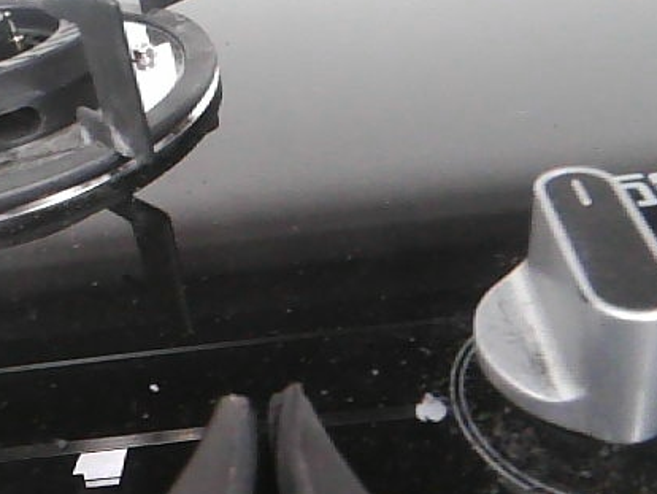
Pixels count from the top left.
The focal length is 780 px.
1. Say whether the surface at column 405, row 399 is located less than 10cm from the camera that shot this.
Nope
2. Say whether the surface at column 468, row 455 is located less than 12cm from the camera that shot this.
Nope
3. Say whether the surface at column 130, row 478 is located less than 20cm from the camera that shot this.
Yep
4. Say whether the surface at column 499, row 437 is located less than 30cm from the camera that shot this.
Yep
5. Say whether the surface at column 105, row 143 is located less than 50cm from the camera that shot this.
Yep
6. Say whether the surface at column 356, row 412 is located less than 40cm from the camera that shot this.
Yep
